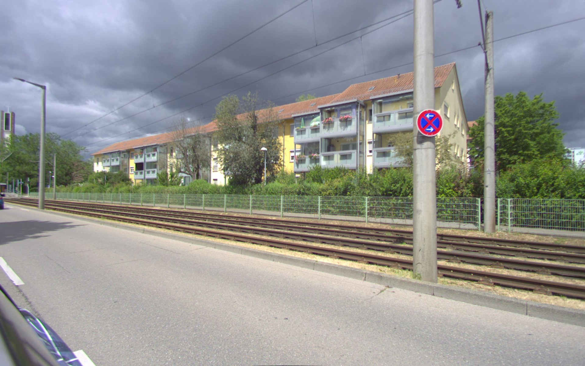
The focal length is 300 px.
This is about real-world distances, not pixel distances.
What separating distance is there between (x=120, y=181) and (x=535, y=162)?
4490 centimetres

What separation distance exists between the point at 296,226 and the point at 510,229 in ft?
24.9

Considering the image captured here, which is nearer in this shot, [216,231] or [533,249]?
[533,249]

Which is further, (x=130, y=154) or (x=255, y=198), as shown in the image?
(x=130, y=154)

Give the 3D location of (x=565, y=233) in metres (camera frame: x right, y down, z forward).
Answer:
(8.18, 1.48, 8.94)

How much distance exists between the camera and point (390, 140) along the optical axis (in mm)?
23868

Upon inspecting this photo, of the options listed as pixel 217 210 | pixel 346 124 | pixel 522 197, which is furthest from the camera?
pixel 346 124

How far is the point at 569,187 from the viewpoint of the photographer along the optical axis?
34.5ft

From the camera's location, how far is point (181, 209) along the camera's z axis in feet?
76.6

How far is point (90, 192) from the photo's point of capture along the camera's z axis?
44.3 metres

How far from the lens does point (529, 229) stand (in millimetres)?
10082

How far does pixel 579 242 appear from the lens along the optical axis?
335 inches

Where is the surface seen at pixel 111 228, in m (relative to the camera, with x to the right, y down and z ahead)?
(-6.83, 1.75, 11.76)

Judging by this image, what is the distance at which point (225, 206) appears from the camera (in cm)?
1964

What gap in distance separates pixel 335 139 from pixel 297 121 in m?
5.56

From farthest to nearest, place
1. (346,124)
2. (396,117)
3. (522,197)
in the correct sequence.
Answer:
(346,124), (396,117), (522,197)

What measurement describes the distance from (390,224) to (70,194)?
186 ft

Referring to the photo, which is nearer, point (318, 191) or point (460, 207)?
point (460, 207)

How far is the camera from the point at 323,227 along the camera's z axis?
12.7 meters

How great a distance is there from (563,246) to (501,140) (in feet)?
121

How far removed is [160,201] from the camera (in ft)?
100

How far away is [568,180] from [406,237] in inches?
239

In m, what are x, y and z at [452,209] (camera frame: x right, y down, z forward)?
(6.93, 1.12, 12.80)
